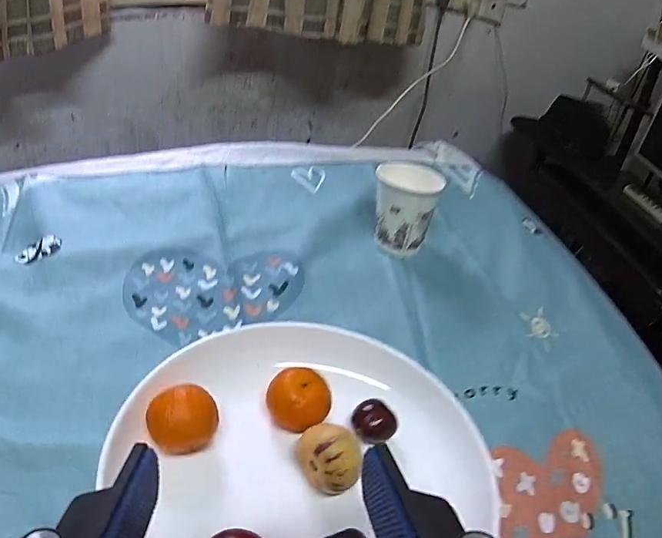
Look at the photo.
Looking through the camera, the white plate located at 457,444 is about 0.31 meters away.
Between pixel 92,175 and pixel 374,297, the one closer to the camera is pixel 374,297.
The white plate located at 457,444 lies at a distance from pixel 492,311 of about 0.18 meters.
